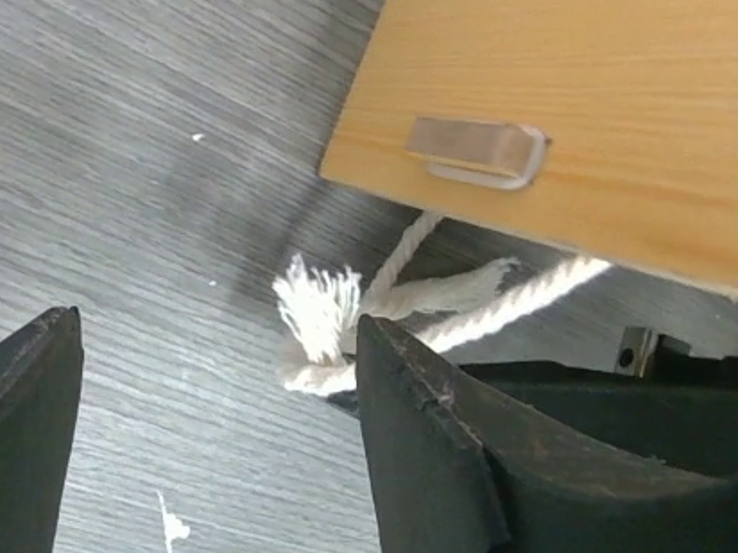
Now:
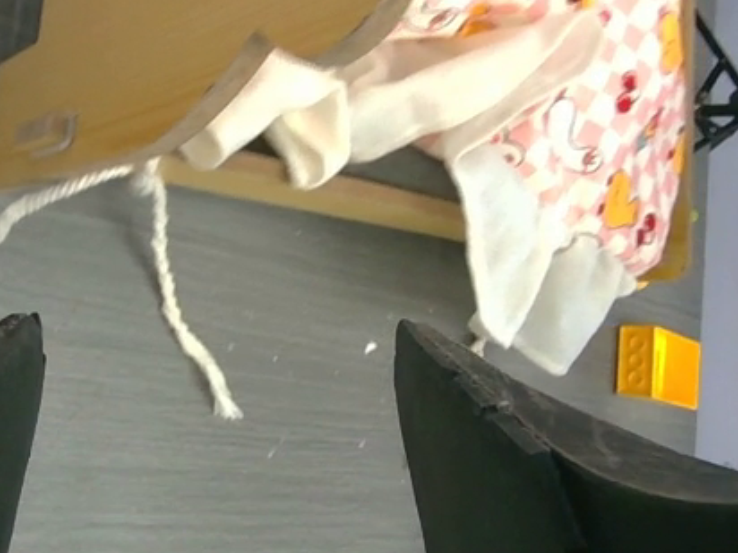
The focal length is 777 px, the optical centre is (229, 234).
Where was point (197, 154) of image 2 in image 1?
out of view
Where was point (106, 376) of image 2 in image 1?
hidden
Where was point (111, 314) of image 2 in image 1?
hidden
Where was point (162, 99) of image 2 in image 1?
out of view
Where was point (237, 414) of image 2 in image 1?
out of view
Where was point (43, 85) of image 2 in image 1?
[479, 54]
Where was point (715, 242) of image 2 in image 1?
out of view
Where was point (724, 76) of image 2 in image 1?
out of view
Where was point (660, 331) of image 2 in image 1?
out of view
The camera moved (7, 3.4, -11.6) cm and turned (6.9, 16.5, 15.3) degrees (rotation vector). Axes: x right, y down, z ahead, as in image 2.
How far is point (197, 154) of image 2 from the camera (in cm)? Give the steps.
In image 1: out of view, so can't triangulate
Estimated depth ≈ 29.8 cm
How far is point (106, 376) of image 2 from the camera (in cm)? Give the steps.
In image 1: hidden, so can't triangulate
Estimated depth ≈ 39.5 cm
